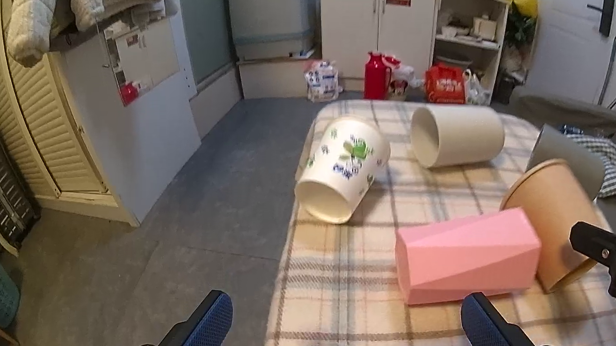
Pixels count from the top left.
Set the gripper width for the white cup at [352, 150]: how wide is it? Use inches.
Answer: Looks like 2.2 in.
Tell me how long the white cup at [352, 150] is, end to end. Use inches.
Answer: I'd guess 4.0 in.
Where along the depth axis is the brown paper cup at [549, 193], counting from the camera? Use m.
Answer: It's about 0.182 m away.
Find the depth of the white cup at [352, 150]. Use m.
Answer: That's 0.233 m.
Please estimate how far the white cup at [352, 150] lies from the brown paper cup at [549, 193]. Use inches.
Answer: About 6.7 in.
